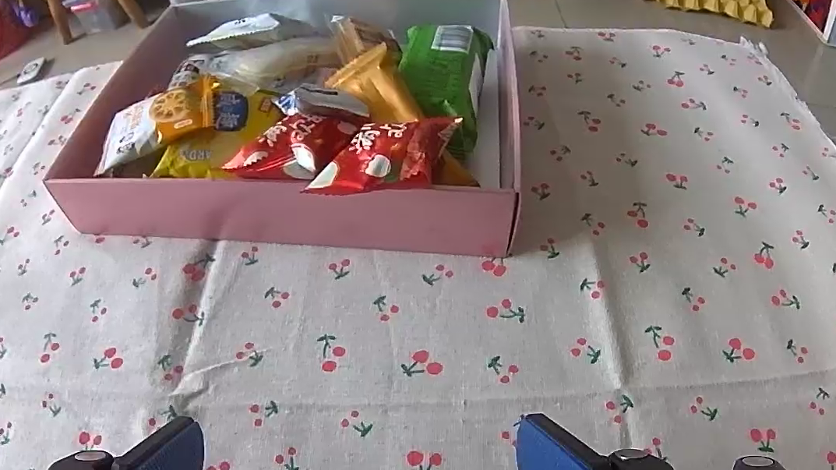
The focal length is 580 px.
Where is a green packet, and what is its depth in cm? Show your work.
Pixel: (449, 75)
Edges: (403, 83), (479, 95)
Apparent span = sqrt((479 - 403)^2 + (95 - 83)^2) = 77 px
Real span ≈ 4.1 cm
Distance from the camera = focal length * real span / apparent span = 580 * 4.1 / 77 = 30.9 cm
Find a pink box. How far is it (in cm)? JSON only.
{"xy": [282, 215], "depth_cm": 27.5}
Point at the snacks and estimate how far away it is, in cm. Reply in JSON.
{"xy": [315, 104], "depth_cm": 26.6}
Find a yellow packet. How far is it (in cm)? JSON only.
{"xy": [195, 152], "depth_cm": 27.8}
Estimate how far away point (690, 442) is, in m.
0.205
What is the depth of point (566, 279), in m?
0.261
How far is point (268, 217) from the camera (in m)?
0.277
